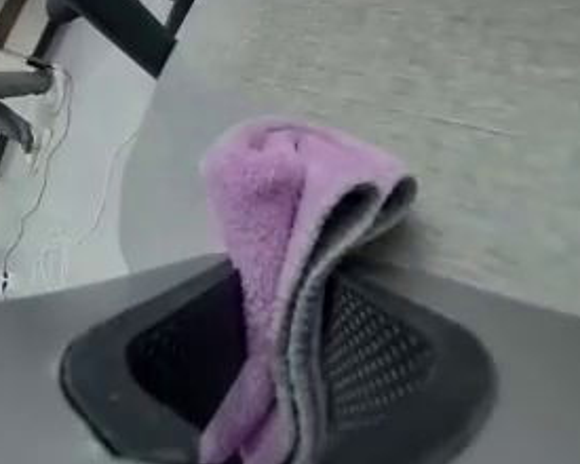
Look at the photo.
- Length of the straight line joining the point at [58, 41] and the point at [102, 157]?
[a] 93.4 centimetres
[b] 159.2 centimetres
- [b]
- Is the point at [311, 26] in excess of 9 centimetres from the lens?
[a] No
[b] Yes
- [b]
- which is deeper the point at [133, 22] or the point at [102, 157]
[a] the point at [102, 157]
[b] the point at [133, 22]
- [a]
